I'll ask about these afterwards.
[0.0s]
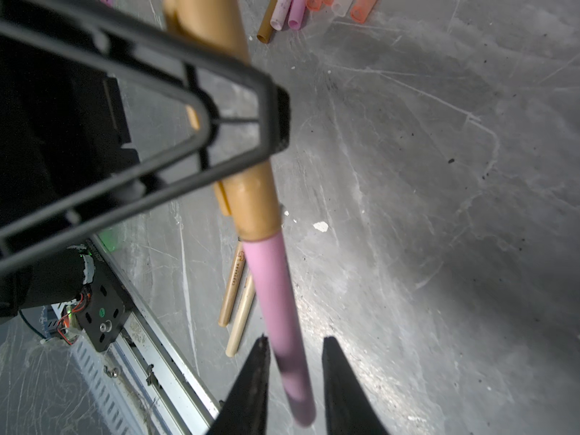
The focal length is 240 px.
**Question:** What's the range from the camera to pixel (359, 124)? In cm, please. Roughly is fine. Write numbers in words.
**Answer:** Twenty-one centimetres

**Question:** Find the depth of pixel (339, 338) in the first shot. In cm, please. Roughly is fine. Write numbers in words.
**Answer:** Twenty centimetres

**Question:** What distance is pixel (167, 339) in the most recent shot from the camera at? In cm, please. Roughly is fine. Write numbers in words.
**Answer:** Twenty-seven centimetres

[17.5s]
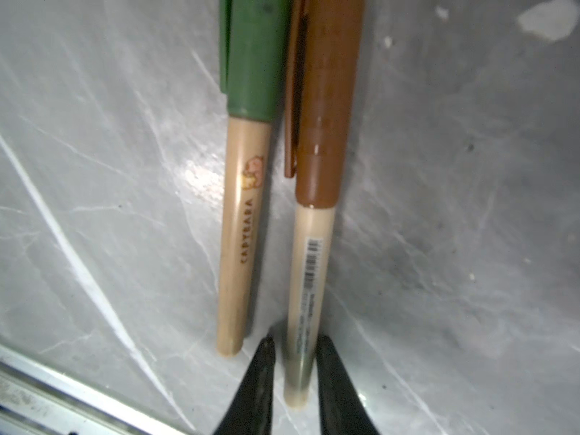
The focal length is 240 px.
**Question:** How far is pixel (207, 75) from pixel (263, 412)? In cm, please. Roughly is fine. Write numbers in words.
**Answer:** Nine centimetres

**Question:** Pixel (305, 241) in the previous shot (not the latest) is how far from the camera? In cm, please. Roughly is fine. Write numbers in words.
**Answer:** Twenty-two centimetres

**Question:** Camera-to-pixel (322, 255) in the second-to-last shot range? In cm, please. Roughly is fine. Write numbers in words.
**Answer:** Twenty-one centimetres

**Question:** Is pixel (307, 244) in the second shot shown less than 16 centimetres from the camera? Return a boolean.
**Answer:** True

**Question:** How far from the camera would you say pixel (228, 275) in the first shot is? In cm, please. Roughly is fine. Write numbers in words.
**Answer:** Twenty-five centimetres

